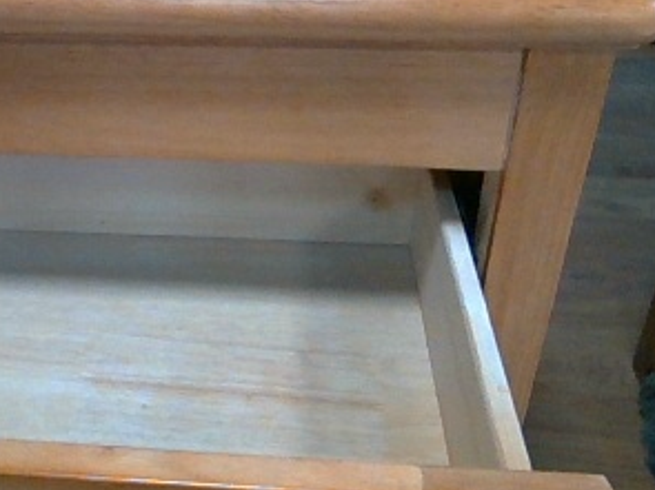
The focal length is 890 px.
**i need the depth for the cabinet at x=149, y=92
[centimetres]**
approximately 39.1 cm

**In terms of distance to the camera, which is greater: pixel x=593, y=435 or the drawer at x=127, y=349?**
pixel x=593, y=435

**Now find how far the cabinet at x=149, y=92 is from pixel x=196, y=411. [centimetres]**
approximately 15.3 cm

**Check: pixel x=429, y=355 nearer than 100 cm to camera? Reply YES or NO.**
YES

